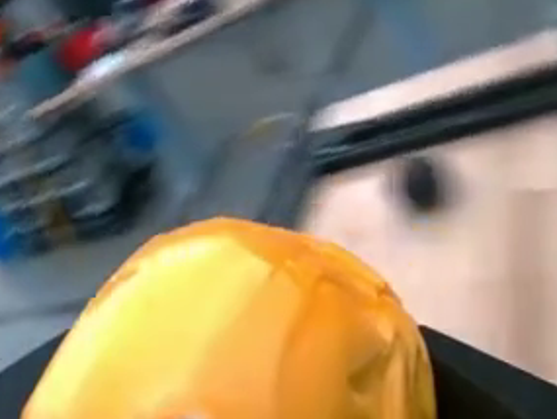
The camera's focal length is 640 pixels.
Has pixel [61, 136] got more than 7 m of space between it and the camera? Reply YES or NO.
NO
